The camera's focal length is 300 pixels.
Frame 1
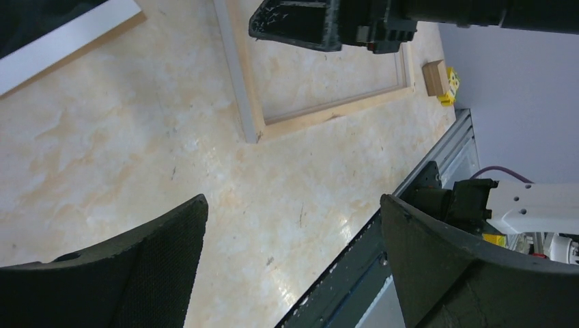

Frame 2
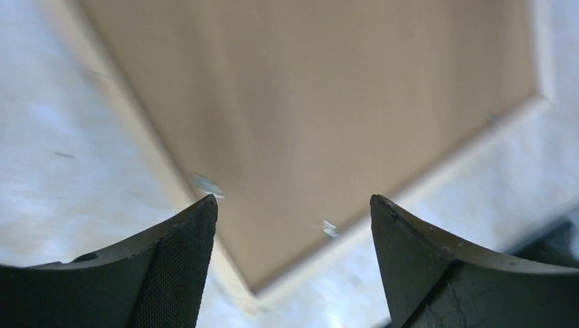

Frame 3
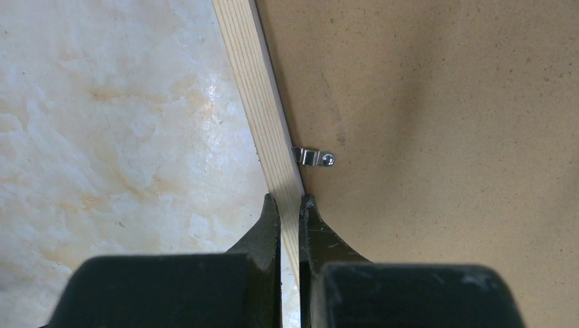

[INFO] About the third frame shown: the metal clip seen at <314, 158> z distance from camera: 15 cm
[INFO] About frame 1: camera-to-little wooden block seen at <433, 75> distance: 56 cm
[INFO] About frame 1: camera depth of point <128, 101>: 25 cm
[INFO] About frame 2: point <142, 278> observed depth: 7 cm
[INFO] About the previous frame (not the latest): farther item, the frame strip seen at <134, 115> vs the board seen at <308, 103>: the board
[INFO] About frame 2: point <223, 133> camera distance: 23 cm
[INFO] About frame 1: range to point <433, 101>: 59 cm
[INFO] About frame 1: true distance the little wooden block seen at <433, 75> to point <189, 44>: 46 cm
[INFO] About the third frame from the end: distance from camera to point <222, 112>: 31 cm
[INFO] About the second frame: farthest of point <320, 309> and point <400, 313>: point <320, 309>
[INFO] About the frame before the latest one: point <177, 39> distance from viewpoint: 20 cm
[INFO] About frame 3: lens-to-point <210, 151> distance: 16 cm
